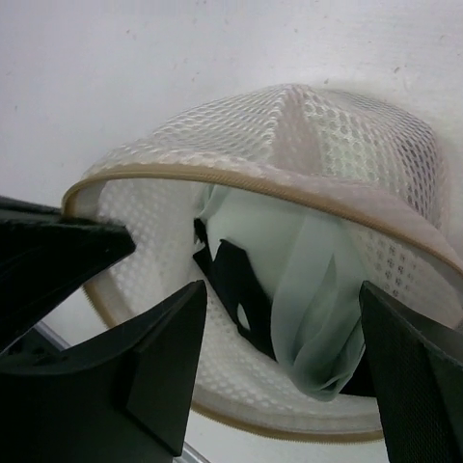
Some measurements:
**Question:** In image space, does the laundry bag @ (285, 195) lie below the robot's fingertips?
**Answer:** no

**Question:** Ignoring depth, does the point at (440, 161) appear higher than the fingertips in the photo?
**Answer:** yes

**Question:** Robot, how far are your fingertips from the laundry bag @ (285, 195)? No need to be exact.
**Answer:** 0.04m

